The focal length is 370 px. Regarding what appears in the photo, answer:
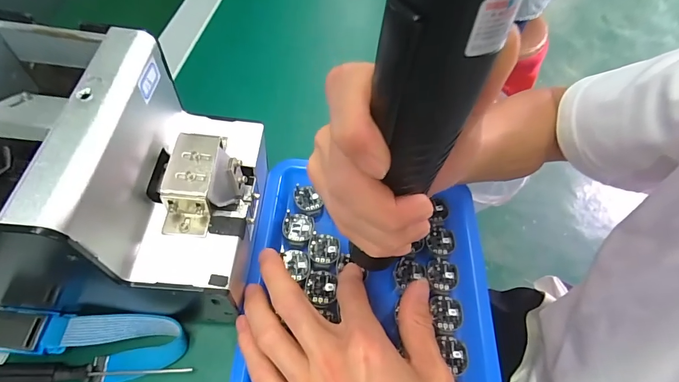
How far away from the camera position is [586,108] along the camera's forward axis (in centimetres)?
29.4

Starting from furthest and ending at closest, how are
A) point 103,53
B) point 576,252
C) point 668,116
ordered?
point 576,252, point 668,116, point 103,53

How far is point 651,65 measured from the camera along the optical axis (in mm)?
276

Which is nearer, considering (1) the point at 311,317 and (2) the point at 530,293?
(1) the point at 311,317

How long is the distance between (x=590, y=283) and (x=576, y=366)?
0.067 m

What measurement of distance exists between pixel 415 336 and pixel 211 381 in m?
0.141

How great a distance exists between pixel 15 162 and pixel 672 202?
0.432m

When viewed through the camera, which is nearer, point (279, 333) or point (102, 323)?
point (279, 333)

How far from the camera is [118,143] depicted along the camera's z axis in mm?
225

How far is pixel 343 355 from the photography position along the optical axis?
0.201m

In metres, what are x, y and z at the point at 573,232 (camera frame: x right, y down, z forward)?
(0.820, 0.147, 1.284)

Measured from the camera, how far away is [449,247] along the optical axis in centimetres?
30.1

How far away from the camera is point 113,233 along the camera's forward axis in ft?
0.671

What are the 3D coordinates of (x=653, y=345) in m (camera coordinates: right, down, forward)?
(0.207, 0.102, 0.239)

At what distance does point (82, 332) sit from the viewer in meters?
0.240

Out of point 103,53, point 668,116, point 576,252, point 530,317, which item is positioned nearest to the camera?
point 103,53

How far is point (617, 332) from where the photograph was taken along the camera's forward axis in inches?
10.20

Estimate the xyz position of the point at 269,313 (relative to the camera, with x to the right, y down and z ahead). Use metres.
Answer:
(-0.042, 0.073, 0.222)

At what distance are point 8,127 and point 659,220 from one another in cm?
40.8

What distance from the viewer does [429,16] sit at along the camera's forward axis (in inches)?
4.01

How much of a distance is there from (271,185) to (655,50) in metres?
2.597

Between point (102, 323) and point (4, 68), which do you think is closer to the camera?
point (4, 68)
